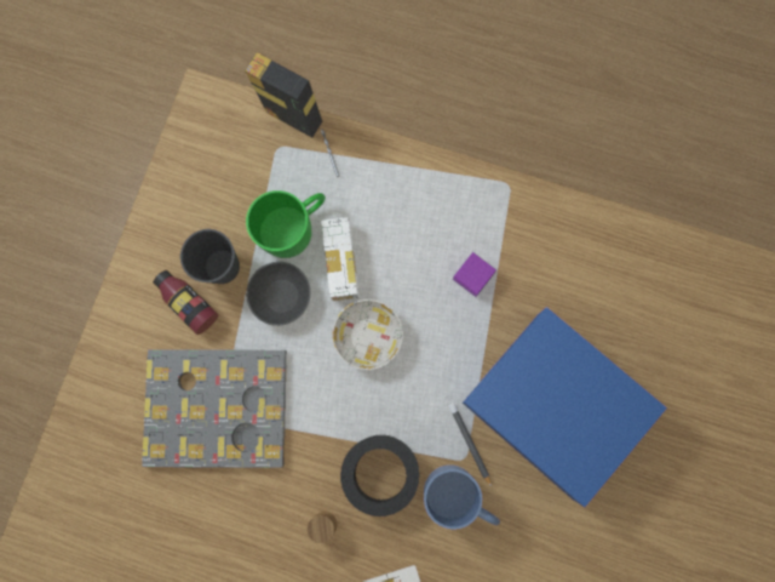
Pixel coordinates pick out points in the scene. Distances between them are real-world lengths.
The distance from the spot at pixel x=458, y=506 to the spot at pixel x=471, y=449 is 8.6 centimetres.
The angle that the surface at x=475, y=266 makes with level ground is 0 degrees.
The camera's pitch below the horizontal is 81 degrees.
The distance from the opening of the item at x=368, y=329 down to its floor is 3.3 centimetres.
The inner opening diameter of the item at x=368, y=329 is 10.2 centimetres.
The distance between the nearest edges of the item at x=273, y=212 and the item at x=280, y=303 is 0.8 centimetres.
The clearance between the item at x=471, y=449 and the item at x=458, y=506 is 1.2 centimetres.
